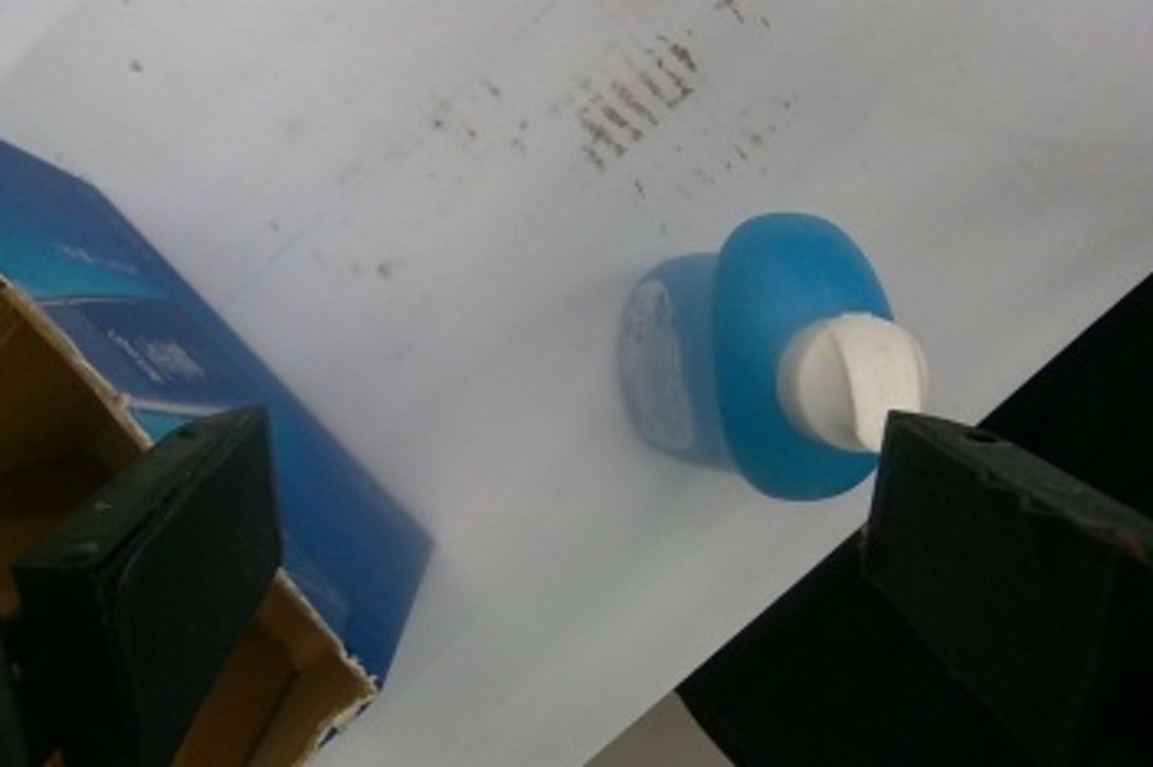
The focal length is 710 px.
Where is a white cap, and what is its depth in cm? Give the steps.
Position in the image: (850, 378)
Opposite edges: (853, 316), (853, 450)
Size in pixels = 450 − 316 = 134 px
True size ≈ 3.2 cm
Distance from the camera = focal length × true size ÷ size in pixels = 710 × 3.2 ÷ 134 = 17.0 cm
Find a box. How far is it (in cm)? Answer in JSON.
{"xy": [21, 349], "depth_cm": 22.1}
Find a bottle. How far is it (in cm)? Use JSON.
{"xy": [768, 358], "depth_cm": 18.5}
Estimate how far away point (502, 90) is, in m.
0.349
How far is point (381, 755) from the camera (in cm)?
37.2
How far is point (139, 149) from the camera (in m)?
0.348
